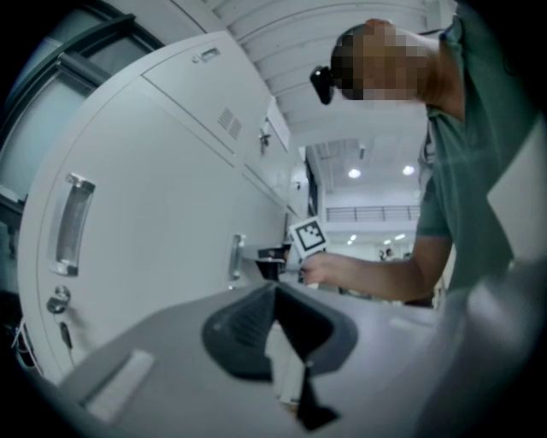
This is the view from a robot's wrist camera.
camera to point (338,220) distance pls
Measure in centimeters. Roughly 589.0 cm.
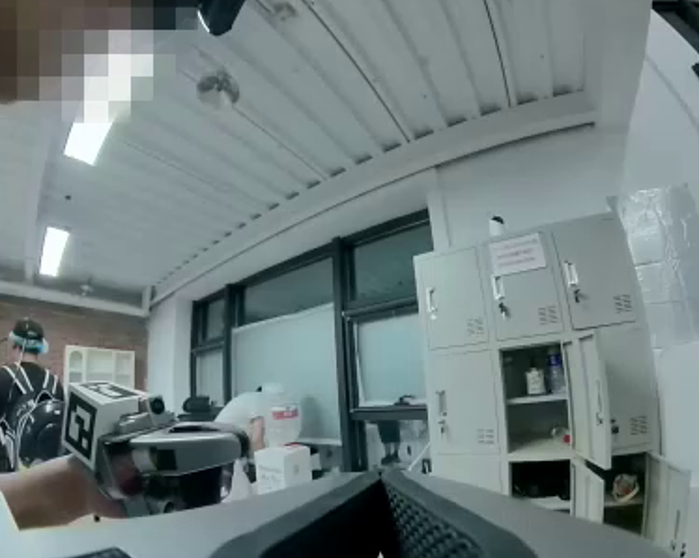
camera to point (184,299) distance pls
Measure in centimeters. Roughly 389.5 cm.
